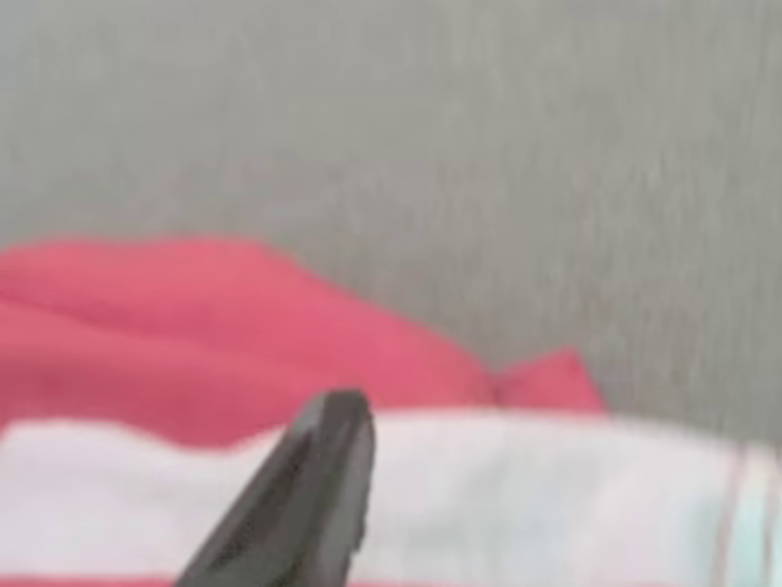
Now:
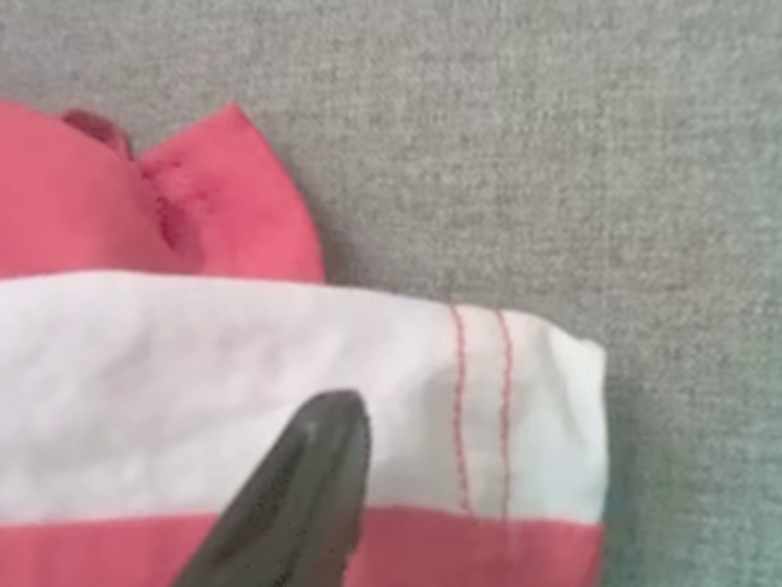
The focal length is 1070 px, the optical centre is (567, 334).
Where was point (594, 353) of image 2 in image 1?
out of view
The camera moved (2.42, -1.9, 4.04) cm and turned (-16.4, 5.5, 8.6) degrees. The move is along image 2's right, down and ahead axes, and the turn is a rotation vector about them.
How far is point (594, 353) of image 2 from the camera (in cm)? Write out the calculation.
Match in image 1: out of view, so can't triangulate
Depth by eye: about 11.9 cm
